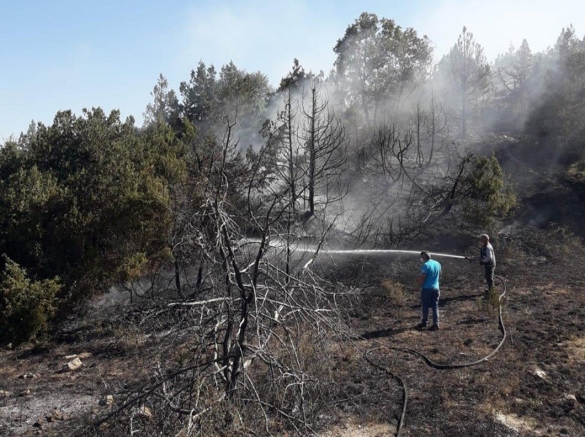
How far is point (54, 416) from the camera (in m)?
6.32
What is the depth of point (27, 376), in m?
8.28
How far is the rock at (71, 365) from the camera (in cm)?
862.5
